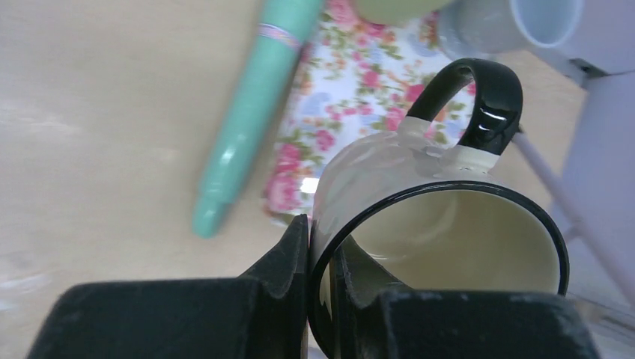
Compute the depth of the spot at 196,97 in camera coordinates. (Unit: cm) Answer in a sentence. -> The camera is 26.5 cm from the spot at 196,97.
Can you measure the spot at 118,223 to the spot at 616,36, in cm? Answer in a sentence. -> My estimate is 56.3 cm.
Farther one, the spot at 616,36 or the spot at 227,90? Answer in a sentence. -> The spot at 616,36 is further.
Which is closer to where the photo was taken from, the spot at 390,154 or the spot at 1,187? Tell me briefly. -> Closer: the spot at 390,154
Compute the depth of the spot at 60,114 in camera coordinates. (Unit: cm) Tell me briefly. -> Depth: 23.3 cm.
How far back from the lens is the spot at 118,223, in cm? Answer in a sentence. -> It's about 25.7 cm away.
